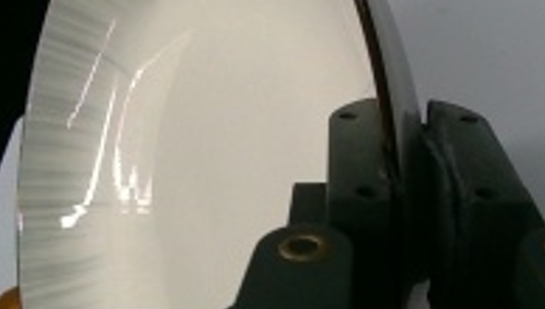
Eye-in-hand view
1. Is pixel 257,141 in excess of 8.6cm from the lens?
Yes
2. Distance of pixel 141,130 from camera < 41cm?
Yes
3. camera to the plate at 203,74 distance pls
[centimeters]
18
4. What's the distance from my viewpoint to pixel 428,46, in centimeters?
23
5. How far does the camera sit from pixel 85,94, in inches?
8
